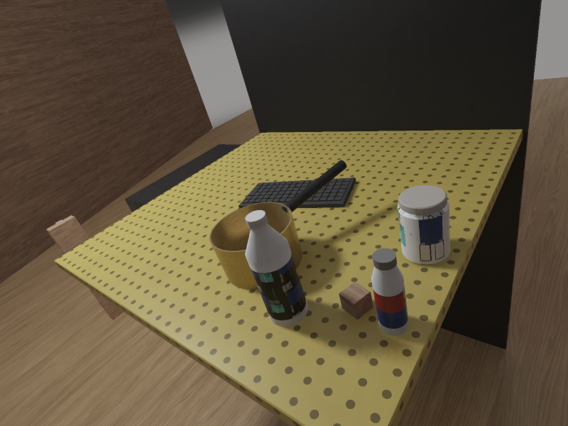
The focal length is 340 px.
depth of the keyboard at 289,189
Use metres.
roughly 0.943 meters
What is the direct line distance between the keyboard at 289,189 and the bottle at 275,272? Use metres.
roughly 0.467 meters
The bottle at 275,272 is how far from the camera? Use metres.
roughly 0.502 meters
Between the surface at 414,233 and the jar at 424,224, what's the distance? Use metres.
roughly 0.025 meters
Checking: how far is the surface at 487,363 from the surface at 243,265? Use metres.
roughly 1.238 meters
